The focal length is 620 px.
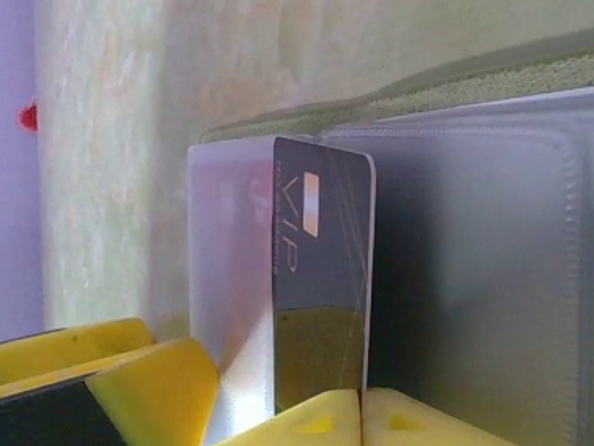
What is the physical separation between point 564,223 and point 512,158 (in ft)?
0.042

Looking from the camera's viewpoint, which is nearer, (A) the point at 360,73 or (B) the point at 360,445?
(B) the point at 360,445

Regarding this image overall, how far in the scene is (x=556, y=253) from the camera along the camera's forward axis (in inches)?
3.27

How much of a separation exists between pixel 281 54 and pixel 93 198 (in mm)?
226

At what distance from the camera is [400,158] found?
4.39 inches

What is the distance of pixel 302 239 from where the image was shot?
0.369 ft

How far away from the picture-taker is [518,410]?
3.58 inches

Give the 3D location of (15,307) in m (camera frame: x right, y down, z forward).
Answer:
(-0.268, 0.080, 0.617)

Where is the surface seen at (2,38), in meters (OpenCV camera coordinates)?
(-0.286, -0.180, 0.611)

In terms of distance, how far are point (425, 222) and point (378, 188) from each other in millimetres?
14

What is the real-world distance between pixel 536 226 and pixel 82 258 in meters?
0.337

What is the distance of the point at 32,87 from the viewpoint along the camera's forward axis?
625mm

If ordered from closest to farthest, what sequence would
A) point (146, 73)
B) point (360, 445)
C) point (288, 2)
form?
point (360, 445), point (288, 2), point (146, 73)

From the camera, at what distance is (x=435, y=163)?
0.104 m

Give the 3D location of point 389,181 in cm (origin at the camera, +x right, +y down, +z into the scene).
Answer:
(1.8, -0.8, 11.5)

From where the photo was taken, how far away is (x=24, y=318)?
620 millimetres

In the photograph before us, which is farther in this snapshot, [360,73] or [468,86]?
[360,73]

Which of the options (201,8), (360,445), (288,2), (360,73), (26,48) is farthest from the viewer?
(26,48)

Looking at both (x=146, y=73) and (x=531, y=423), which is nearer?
(x=531, y=423)

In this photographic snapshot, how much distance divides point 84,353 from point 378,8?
7.38 inches

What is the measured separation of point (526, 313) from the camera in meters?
0.088

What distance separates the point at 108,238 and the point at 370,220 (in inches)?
9.66

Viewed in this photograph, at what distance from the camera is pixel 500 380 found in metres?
0.094
